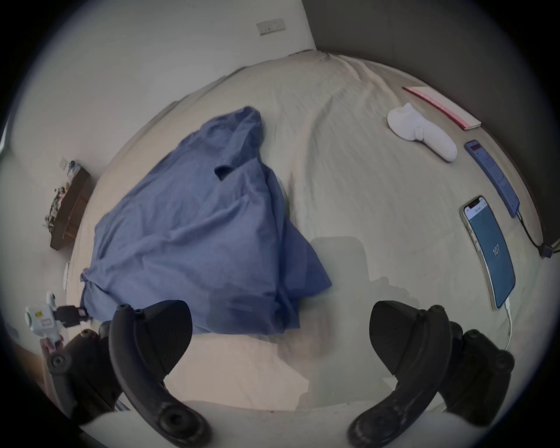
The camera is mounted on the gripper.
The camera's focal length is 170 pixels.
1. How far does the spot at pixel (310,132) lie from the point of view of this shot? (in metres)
The spot at pixel (310,132) sits about 0.238 m away.
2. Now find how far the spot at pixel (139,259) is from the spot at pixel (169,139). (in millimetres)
Just about 430 mm.
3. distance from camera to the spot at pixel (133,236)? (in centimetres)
About 25.4 cm from the camera.
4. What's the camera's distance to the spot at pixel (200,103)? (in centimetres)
That's 53.2 cm.
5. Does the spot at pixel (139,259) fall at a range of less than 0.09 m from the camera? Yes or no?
no
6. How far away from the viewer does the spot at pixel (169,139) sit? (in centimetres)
42.6 cm or so.
